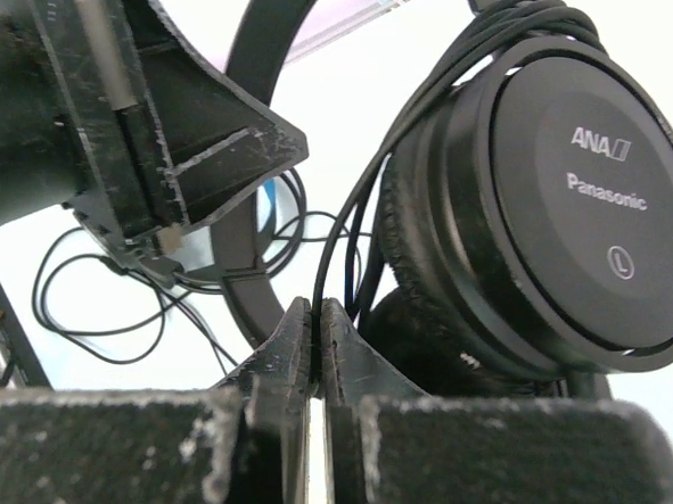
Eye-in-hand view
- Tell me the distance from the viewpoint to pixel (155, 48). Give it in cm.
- 15.2 cm
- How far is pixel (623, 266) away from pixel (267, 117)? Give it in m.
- 0.140 m
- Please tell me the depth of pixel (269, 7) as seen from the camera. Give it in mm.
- 178 mm
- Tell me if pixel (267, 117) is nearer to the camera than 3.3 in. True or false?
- false
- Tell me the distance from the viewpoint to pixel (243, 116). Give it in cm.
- 19.2 cm
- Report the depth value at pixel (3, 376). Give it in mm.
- 443 mm
